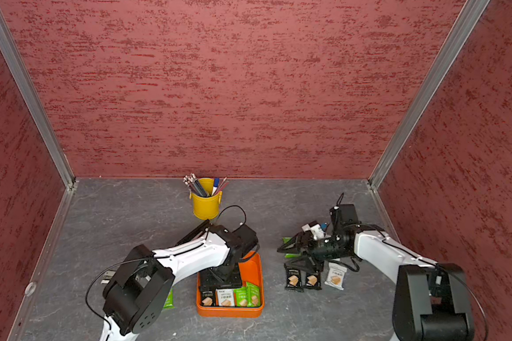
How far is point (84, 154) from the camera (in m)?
1.182
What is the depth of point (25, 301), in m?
0.972
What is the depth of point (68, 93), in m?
0.986
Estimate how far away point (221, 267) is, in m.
0.763
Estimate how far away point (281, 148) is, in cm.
115.8
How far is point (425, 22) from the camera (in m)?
0.838
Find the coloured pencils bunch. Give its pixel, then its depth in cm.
(190, 180), 99.1 cm
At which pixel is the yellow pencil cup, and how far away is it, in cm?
(205, 206), 107.4 cm
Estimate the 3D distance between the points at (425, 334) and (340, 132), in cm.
77.9
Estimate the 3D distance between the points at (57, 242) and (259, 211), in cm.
69.9
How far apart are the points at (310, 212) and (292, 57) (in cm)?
51.9
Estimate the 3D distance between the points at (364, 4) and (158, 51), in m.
0.538
